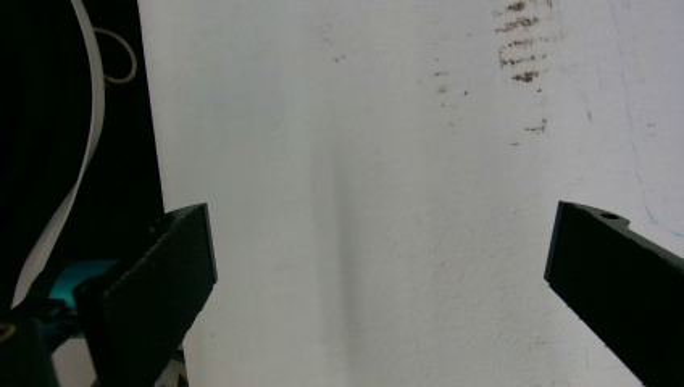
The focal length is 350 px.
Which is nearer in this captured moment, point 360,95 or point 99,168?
point 360,95

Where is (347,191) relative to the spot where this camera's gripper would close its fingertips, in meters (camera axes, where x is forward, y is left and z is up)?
(0.108, 0.005, 0.008)

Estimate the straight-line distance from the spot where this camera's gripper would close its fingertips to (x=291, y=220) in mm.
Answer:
116

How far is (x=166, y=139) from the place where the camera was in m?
0.222

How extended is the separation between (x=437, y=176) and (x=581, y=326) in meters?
0.130

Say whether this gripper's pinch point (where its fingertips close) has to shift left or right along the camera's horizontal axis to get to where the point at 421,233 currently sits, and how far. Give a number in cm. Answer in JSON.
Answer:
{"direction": "right", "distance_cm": 4.1}

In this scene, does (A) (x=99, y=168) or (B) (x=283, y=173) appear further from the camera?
(A) (x=99, y=168)

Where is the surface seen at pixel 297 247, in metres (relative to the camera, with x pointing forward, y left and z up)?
(0.220, 0.028, -0.034)

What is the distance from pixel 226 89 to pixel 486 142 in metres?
0.168

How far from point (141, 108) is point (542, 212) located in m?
0.347

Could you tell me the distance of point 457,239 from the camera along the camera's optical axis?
219 mm

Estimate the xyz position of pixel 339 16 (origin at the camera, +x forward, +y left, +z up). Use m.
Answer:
(0.222, 0.001, 0.112)

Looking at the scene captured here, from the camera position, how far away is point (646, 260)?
0.068 metres

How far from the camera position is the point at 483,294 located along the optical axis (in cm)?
21.9

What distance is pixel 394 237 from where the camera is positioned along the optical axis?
0.720ft

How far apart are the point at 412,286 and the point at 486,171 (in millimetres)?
86

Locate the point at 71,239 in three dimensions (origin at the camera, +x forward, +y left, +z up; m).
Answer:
(0.308, 0.239, -0.041)

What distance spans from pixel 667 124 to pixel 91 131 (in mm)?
430

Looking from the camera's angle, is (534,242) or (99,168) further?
(99,168)

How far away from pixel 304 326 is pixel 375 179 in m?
0.102

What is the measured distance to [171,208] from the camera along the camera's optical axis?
0.221 m

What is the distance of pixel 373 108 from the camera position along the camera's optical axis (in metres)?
0.221

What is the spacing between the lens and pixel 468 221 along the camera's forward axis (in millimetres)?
219

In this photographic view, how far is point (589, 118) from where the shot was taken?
0.722ft

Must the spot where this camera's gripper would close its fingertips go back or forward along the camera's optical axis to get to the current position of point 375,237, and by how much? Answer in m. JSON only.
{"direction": "forward", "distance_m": 0.107}
